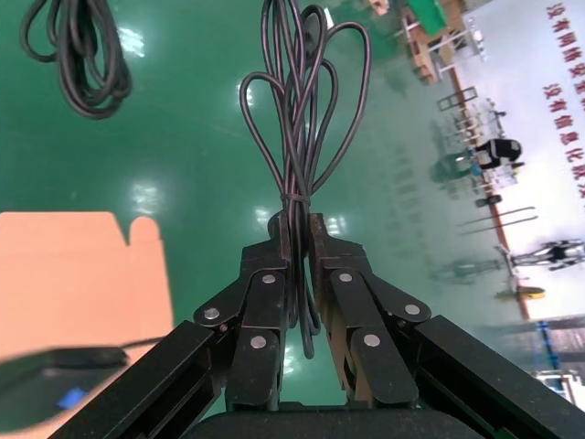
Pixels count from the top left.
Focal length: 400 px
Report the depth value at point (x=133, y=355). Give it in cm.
51.0

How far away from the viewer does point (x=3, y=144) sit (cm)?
51.4

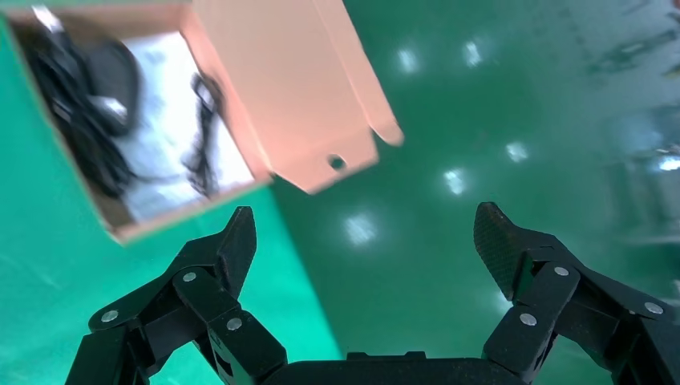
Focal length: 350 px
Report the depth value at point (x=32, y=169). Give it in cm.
34.7

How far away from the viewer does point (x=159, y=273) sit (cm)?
39.1

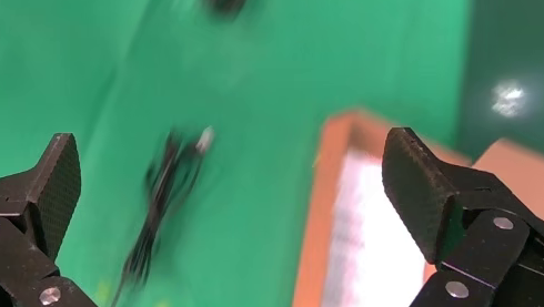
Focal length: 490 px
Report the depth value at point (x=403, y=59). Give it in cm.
67.4

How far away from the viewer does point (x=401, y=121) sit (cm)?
64.8

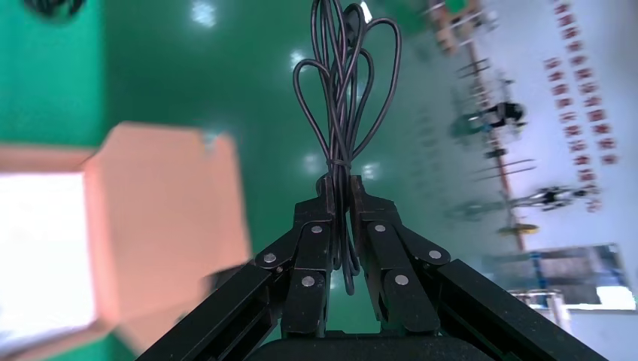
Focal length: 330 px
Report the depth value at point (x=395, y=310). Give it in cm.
7.9

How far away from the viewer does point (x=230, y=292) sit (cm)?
8.6

